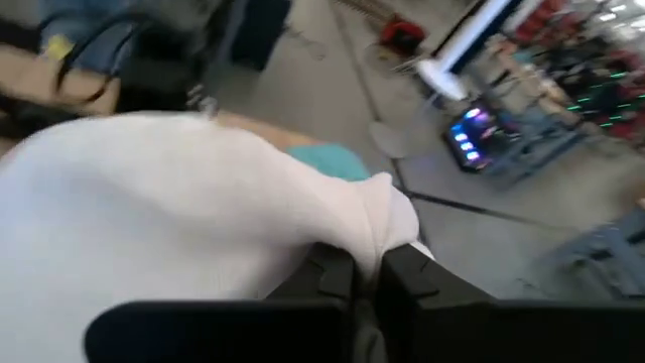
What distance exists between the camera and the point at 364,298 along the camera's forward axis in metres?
0.085

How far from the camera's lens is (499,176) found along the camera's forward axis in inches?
129.14

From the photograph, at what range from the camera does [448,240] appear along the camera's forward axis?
2276 mm

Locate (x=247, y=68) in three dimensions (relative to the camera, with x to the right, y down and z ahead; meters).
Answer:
(-0.554, -0.852, 2.450)

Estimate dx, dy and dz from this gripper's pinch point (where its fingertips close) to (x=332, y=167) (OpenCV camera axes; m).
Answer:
(0.010, -0.046, 0.534)

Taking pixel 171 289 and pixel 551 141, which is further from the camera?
pixel 551 141

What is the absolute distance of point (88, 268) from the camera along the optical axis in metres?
0.100

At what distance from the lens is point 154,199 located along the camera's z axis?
0.333ft

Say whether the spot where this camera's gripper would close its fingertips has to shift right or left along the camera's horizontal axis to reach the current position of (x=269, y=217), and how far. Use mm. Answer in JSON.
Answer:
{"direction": "left", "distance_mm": 25}

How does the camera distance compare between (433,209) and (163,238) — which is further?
(433,209)

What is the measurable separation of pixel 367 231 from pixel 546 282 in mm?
3079

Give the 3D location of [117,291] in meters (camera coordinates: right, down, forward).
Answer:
(-0.061, 0.033, 0.097)

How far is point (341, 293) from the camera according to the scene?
0.061 meters

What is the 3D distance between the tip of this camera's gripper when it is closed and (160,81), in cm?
26.6

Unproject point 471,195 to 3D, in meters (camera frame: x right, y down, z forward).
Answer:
(1.281, 0.112, 2.796)

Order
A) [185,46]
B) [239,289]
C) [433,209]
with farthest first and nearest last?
[433,209], [185,46], [239,289]

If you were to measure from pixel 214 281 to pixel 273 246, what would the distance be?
20 mm

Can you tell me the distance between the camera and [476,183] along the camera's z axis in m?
2.984

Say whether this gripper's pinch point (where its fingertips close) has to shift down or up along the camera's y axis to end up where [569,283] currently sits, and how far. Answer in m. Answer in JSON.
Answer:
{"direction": "down", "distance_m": 0.814}

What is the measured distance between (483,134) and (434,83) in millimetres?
1012

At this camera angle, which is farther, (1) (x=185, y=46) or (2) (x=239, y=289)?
(1) (x=185, y=46)

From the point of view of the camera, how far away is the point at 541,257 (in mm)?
2703

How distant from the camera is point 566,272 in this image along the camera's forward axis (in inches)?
107.86

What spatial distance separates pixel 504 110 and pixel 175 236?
11.110 ft

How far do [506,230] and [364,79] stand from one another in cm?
187.8

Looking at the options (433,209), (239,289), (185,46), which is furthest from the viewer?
(433,209)

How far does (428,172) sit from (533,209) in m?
1.326
